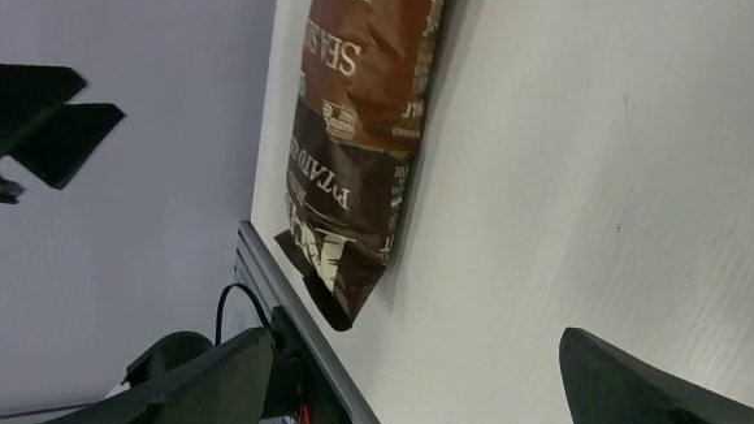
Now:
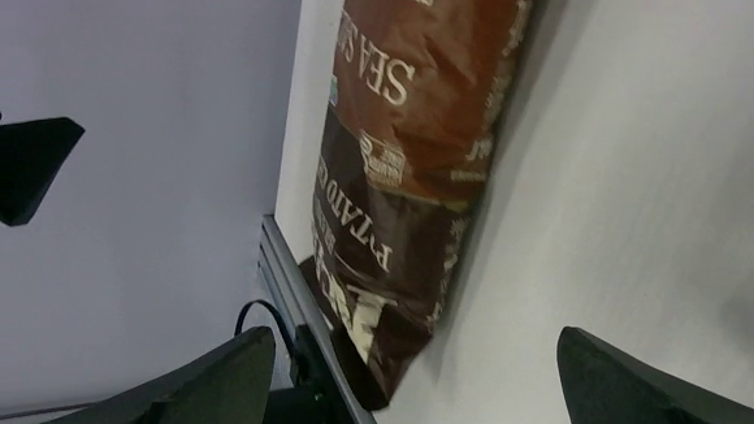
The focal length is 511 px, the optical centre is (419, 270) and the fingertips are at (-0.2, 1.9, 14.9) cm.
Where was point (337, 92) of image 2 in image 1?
[305, 84]
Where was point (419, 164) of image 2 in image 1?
[367, 120]
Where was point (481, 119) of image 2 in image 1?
[411, 85]
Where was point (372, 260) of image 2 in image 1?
[335, 204]
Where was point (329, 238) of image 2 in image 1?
[300, 194]
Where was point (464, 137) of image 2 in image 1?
[400, 99]
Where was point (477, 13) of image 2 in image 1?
[402, 5]
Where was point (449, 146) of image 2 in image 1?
[389, 106]
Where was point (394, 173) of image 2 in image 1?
[349, 128]
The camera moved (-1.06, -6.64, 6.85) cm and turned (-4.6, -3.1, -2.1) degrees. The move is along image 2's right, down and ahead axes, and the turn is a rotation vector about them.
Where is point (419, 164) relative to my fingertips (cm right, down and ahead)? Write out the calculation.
In image 1: (367, 120)
Lens distortion: small
Without the rotation = (367, 120) rotated by (4.6, 3.1, 2.1) degrees = (400, 74)
Parallax in y = 74 - 164 = -90 px
Pixels from centre = 74 - 270 = -196 px
Depth = (focal length · move down - pixels from centre · move ahead) / parallax = (511 · (-6.64) - (-196) · 6.85) / (-90) = (-3393.04 - (-1342.6)) / (-90) = -2050.44 / (-90) = 22.8 cm
Right of the camera = (x - centre x) · depth / focal length = (419 - 419) · 22.8 / 511 = 0.0 cm
Down from the camera = (y - centre y) · depth / focal length = (164 - 270) · 22.8 / 511 = -4.7 cm
Offset = (right, down, depth) - fingertips = (0.0, -4.7, 22.8) - (-0.2, 1.9, 14.9) = (0.2, -6.6, 7.9) cm
Between the fingers? no
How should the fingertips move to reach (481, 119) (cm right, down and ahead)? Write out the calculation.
In image 1: (411, 85)
Lens distortion: small
Without the rotation = (411, 85) rotated by (4.6, 3.1, 2.1) degrees = (447, 37)
Parallax in y = 37 - 119 = -82 px
Pixels from centre = 37 - 270 = -233 px
Depth = (focal length · move down - pixels from centre · move ahead) / parallax = (511 · (-6.64) - (-233) · 6.85) / (-82) = (-3393.04 - (-1596.05)) / (-82) = -1796.99 / (-82) = 21.9 cm
Right of the camera = (x - centre x) · depth / focal length = (481 - 419) · 21.9 / 511 = 2.7 cm
Down from the camera = (y - centre y) · depth / focal length = (119 - 270) · 21.9 / 511 = -6.5 cm
Offset = (right, down, depth) - fingertips = (2.7, -6.5, 21.9) - (-0.2, 1.9, 14.9) = (2.9, -8.4, 7.0) cm
Between the fingers? no
